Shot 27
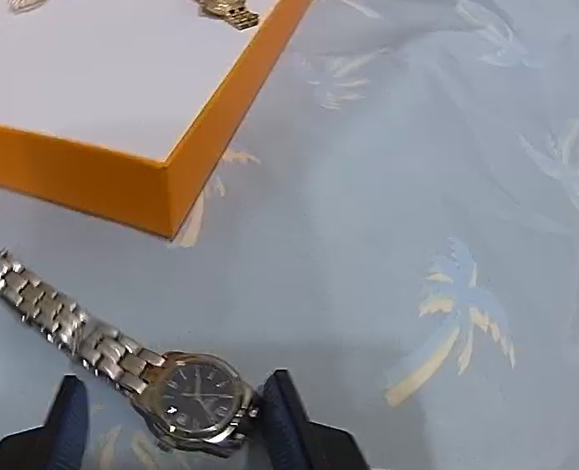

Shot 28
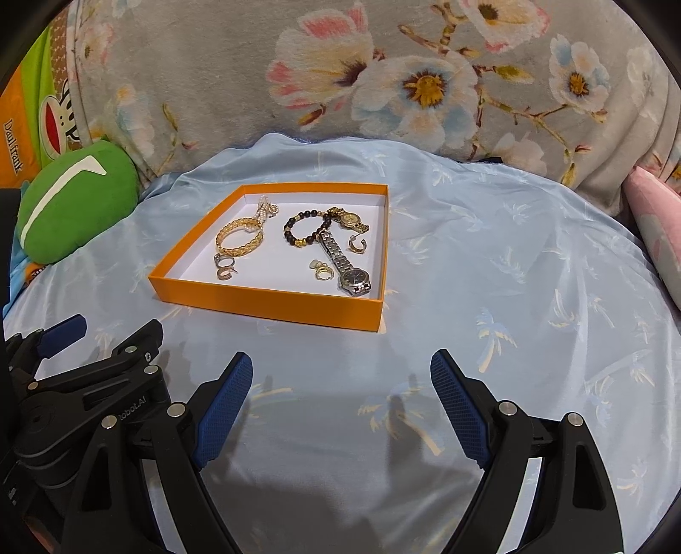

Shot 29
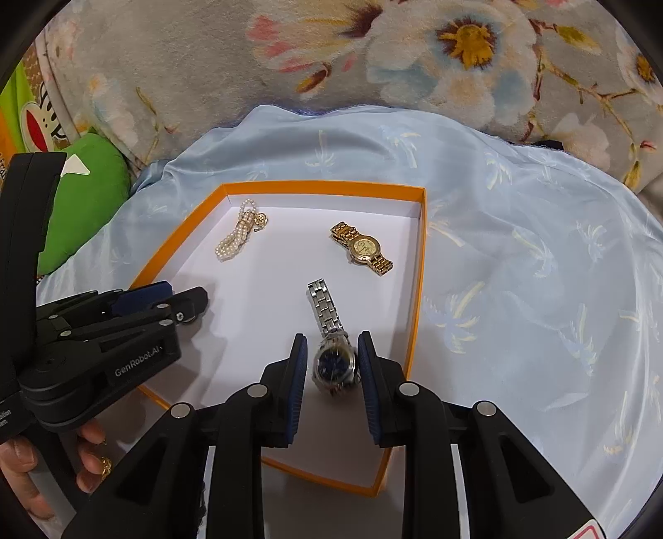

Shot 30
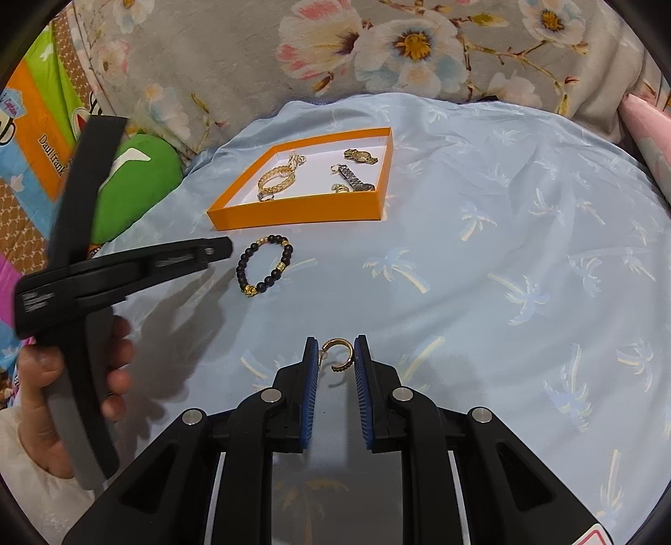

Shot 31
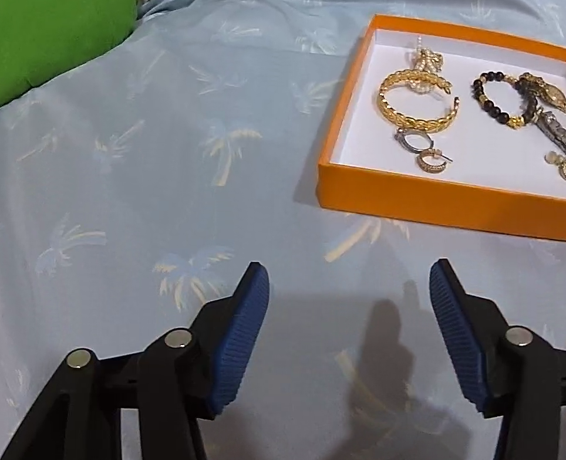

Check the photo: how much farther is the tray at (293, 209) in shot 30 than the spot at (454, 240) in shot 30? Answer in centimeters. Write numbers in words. Five centimetres.
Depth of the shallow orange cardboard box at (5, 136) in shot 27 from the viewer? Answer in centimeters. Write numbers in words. Fourteen centimetres.
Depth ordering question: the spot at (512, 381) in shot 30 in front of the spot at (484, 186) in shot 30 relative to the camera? Yes.
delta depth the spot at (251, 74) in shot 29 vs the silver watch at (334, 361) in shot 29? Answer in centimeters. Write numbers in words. Thirteen centimetres.
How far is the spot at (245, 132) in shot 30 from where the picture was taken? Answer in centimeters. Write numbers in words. Forty-seven centimetres.
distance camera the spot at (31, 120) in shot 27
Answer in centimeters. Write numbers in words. Nineteen centimetres.
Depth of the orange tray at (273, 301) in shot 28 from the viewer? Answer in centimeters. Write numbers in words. Eighteen centimetres.
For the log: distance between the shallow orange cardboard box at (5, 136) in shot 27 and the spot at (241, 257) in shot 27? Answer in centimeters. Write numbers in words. Eight centimetres.
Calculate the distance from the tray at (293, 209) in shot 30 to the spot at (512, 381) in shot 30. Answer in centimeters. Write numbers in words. Twenty-four centimetres.
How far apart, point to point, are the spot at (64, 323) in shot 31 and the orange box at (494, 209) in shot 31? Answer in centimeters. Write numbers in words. Twenty-two centimetres.
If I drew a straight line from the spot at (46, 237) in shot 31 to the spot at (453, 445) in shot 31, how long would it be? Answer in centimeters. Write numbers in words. Twenty-three centimetres.
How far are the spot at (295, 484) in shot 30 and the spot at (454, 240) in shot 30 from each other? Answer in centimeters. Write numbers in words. Twenty-one centimetres.
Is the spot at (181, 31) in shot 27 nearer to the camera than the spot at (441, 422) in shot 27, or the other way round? The spot at (441, 422) in shot 27.
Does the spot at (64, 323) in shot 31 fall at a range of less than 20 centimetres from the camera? Yes.
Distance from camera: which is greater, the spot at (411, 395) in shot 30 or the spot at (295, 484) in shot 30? The spot at (295, 484) in shot 30.
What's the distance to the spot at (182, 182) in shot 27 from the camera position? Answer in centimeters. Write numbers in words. Fifteen centimetres.
